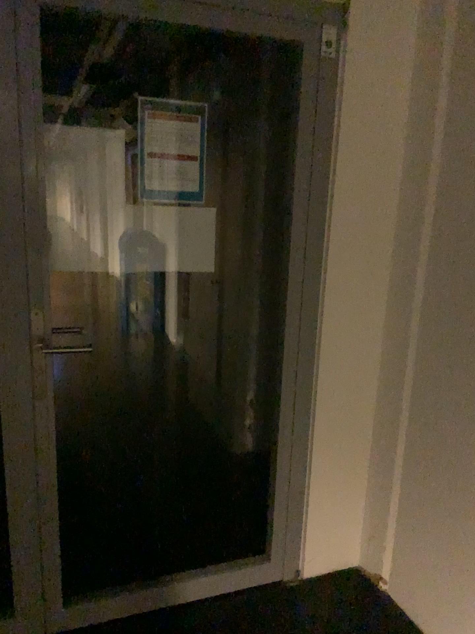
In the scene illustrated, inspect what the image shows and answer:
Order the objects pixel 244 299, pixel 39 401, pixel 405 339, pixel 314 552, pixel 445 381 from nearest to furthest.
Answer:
pixel 39 401
pixel 445 381
pixel 405 339
pixel 314 552
pixel 244 299

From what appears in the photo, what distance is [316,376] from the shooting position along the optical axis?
1.93 meters

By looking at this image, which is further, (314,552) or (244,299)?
(244,299)

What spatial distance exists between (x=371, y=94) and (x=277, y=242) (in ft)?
3.84

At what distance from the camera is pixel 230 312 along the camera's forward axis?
314cm

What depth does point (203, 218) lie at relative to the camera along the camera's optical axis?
5.59ft

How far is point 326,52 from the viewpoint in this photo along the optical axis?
1.69 m

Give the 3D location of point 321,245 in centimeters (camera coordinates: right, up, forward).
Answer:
(30, 22, 183)

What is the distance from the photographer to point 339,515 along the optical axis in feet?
6.95

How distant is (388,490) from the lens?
2.01 metres

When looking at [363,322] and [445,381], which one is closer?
[445,381]

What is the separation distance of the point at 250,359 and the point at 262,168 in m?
1.04

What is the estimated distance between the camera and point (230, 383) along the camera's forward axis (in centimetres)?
321

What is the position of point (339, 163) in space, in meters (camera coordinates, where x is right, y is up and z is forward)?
(0.34, 0.49, 1.77)

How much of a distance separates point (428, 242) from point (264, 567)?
1.37 meters

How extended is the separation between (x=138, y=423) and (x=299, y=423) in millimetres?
1768

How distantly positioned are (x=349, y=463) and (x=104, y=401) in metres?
2.22

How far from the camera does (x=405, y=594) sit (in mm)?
1951

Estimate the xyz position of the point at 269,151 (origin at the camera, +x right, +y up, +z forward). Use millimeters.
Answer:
(176, 841, 2797)

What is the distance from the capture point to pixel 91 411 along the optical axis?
365 centimetres

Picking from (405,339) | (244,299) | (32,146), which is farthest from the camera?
(244,299)

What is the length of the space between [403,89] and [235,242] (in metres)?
1.30

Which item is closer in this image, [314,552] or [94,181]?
[94,181]
